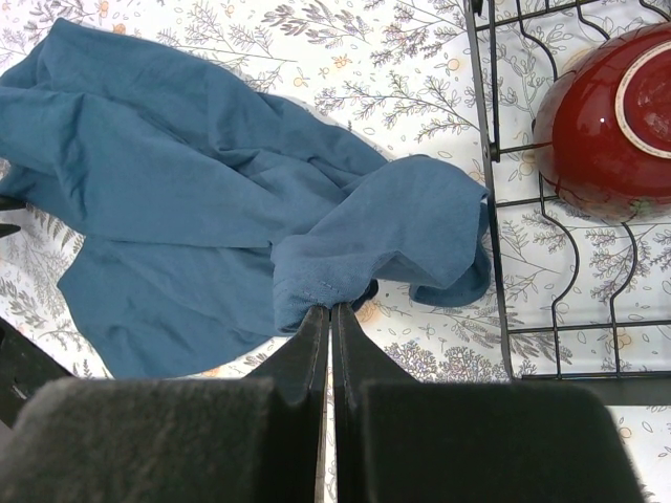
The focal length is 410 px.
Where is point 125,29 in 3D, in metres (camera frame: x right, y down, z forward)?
(-0.228, -0.245, 0.440)

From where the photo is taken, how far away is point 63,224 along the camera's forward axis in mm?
483

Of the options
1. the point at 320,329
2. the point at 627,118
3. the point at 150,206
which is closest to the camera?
the point at 320,329

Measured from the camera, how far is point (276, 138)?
0.35 m

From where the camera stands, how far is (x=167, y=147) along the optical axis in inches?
14.71

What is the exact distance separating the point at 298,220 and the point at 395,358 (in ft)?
0.46

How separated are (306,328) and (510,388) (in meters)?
0.08

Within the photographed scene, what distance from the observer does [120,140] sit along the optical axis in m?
0.41

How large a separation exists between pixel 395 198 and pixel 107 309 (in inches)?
14.97

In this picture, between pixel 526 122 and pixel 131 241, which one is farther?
pixel 131 241

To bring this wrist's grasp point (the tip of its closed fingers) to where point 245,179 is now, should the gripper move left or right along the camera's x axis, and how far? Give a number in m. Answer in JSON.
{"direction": "left", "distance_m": 0.073}

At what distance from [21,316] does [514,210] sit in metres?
0.58

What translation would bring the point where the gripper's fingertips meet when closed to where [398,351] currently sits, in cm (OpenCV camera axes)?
(5.4, 6.0, 19.2)

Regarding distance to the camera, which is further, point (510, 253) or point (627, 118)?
point (510, 253)

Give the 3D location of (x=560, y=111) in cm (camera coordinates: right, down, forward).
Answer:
(13.8, -8.9, 25.2)

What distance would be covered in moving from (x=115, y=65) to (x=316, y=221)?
287 mm

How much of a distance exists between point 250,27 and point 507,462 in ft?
1.42

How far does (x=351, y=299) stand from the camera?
143mm

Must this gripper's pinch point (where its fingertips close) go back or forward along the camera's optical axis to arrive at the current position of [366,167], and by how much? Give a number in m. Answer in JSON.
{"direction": "forward", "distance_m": 0.180}

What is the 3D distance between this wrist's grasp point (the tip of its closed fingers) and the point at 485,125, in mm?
190

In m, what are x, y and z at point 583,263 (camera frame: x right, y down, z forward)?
(0.177, 0.005, 0.292)

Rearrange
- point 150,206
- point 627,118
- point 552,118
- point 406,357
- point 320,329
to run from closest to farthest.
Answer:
point 320,329 < point 627,118 < point 552,118 < point 406,357 < point 150,206

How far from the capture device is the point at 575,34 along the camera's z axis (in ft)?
0.95

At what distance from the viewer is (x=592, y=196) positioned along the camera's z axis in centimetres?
24.7

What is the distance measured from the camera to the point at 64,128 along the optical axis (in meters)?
0.43

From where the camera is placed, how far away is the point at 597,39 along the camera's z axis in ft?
0.93
